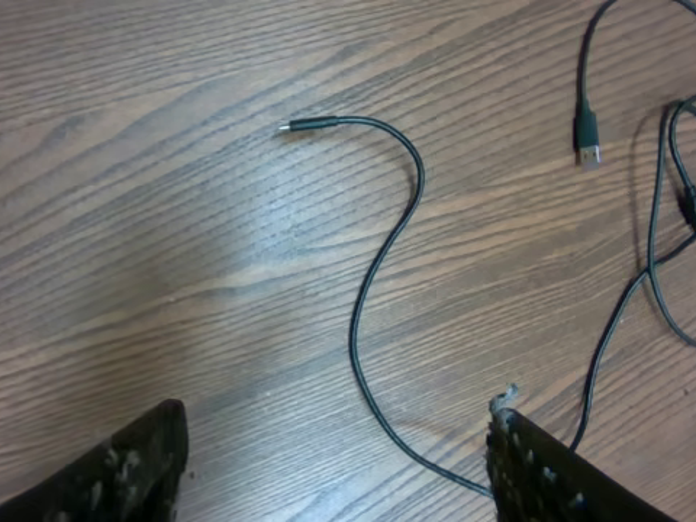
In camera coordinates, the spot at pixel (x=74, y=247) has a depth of 28.2 cm.
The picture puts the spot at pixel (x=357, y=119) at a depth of 29.5 cm.
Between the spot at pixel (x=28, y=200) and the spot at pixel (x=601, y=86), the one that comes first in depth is the spot at pixel (x=28, y=200).
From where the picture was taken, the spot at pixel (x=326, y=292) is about 32.1 cm away.
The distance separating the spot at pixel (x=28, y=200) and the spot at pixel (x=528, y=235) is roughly 33.6 cm.
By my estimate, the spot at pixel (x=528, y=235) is 35.8 cm from the camera.
